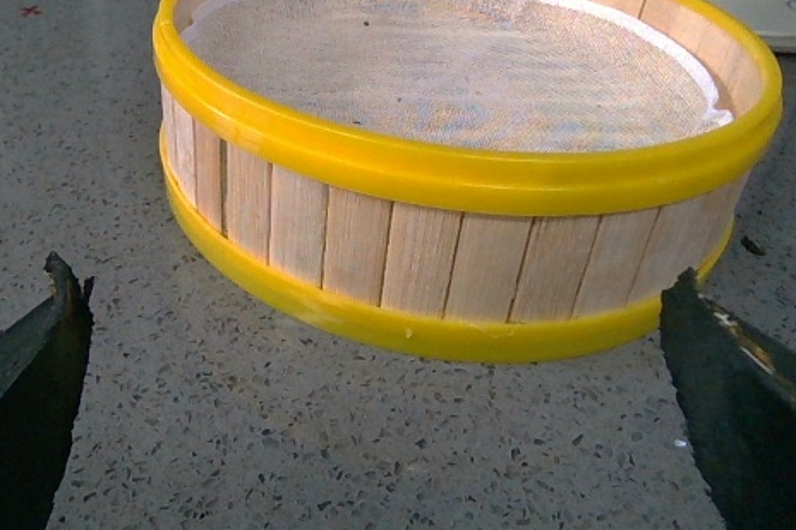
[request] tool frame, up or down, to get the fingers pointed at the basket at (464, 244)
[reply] Down.
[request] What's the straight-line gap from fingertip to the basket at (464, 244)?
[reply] About 8.0 centimeters.
